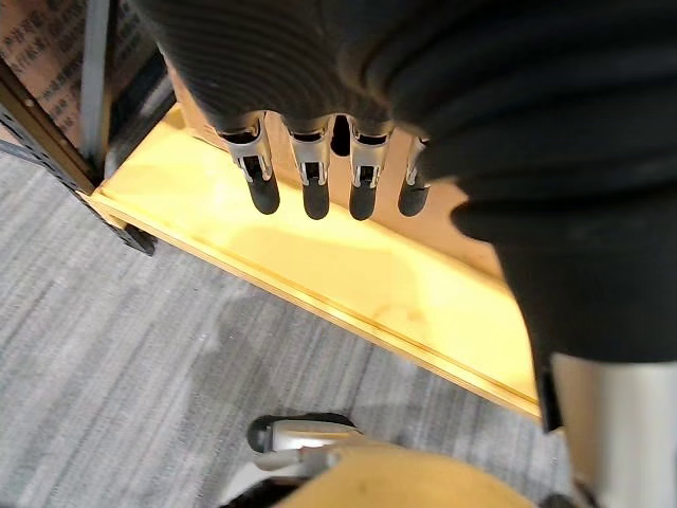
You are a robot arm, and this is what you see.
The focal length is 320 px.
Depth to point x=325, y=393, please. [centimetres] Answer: 57.8
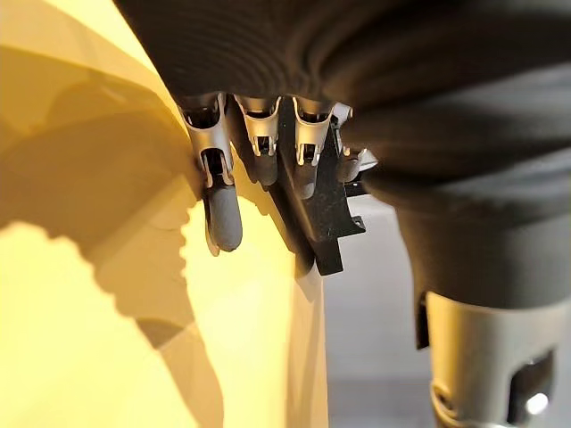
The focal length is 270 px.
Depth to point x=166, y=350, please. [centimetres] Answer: 8.2
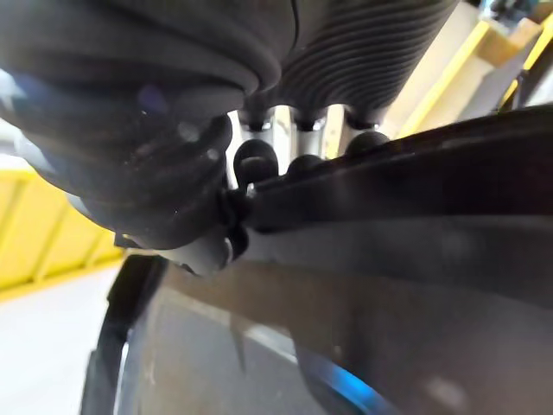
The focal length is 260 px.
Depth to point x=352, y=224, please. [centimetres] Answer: 7.0
